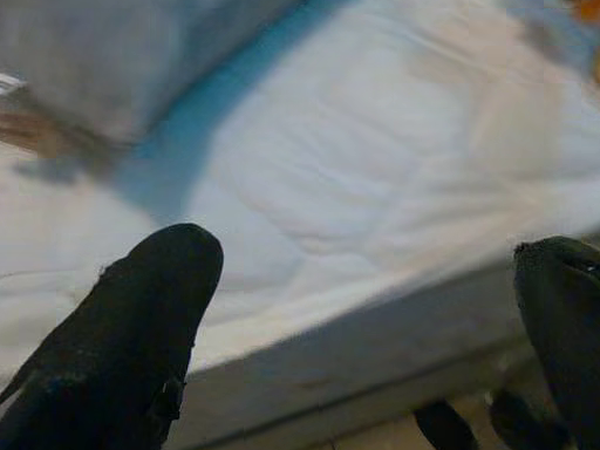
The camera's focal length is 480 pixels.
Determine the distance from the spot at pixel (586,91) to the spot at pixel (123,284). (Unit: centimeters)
Approx. 40.5 cm.
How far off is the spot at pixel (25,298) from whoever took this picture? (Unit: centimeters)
Approx. 30.3 cm.
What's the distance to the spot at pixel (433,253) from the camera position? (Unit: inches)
Approx. 12.7 in.
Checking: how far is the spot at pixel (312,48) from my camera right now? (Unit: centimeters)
Approx. 38.8 cm.
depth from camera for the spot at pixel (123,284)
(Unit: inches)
Approx. 3.0 in.
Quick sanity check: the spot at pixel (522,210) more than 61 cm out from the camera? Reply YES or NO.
NO.
